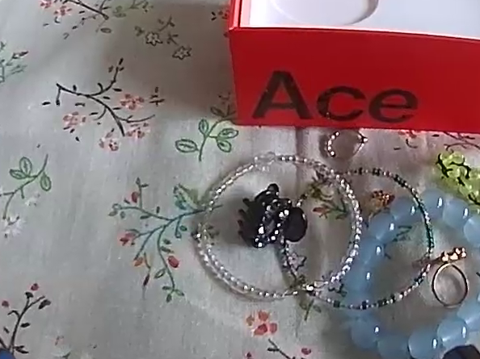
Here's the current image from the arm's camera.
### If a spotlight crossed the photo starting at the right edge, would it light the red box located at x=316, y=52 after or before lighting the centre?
Before.

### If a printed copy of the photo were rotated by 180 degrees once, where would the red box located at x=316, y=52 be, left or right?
Left.

